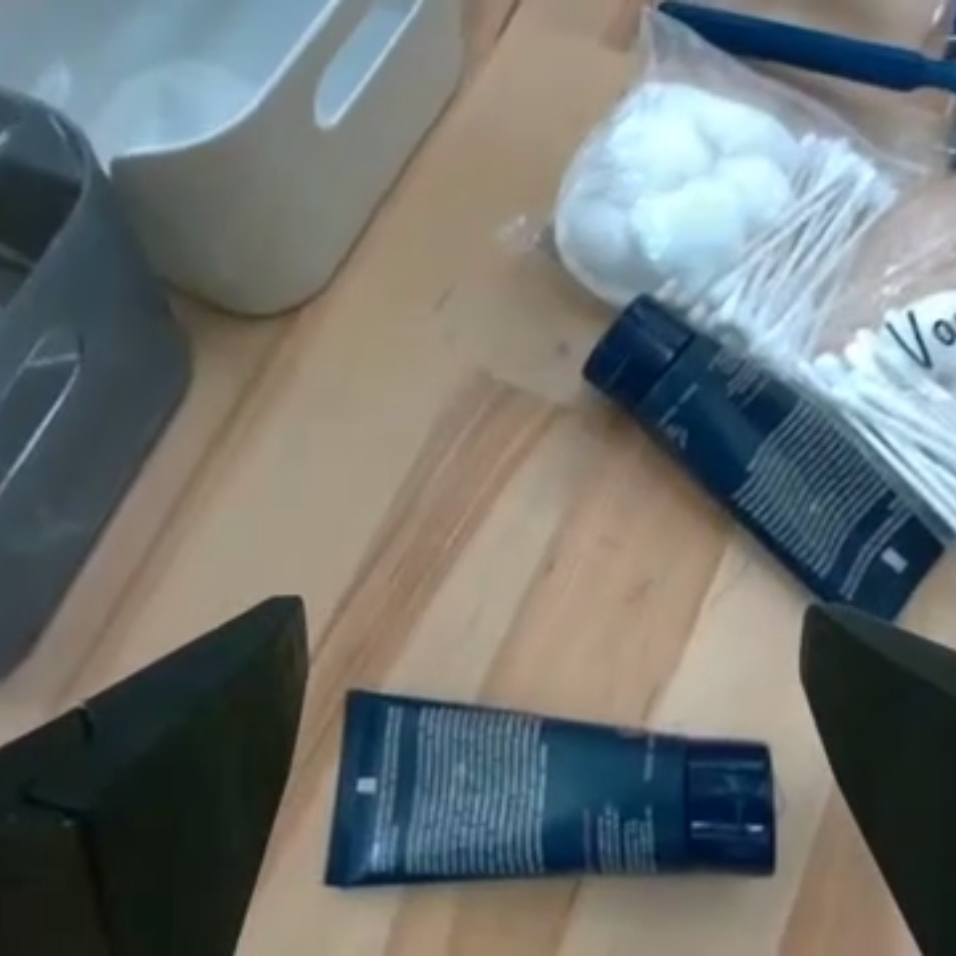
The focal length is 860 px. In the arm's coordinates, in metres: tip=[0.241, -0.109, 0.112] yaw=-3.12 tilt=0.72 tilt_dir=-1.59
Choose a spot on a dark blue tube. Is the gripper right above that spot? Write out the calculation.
Dark blue tube: pixel (489, 795)
Spot straight below the gripper: (509, 719)
Offset right in the picture: about -0.005 m
Offset up in the picture: about -0.017 m
Picture right, in the arm's axes = (cos(yaw), sin(yaw)) = (cos(-3.12), sin(-3.12)) = (-1.000, -0.022)
Picture up, in the arm's axes = (-sin(yaw), cos(yaw)) = (0.022, -1.000)
Move = offset right * picture right + offset up * picture up = -0.005 * (-1.000, -0.022) + (-0.017) * (0.022, -1.000) = (0.005, 0.017) m
New position = tip + move = (0.241, -0.109) + (0.005, 0.017) = (0.246, -0.092) m
Distance to move = sqrt(0.005^2 + 0.017^2) = 0.018 m
Lined up (within 0.02 m)? 0.018 < 0.02, so yes
